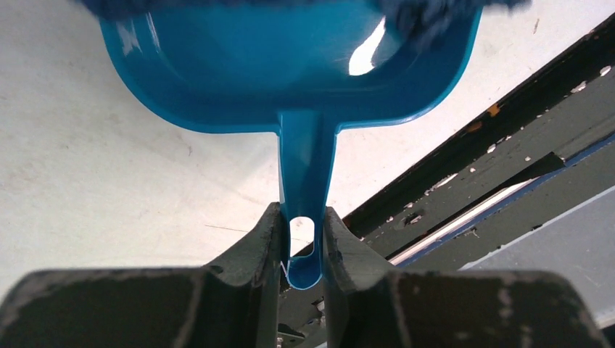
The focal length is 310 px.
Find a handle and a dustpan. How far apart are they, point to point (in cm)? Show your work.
Handle: at (308, 133), depth ~ 11.4 cm
Dustpan: at (299, 72), depth ~ 12.2 cm
Offset across the image ~ 2.5 cm
Depth offset = 12.2 - 11.4 = 0.8 cm
Total distance = sqrt(offset across the image**2 + depth offset**2) = sqrt(2.5**2 + 0.8**2) = 2.6 cm
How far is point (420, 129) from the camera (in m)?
0.178
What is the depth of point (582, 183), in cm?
22.8
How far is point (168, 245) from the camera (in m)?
0.209
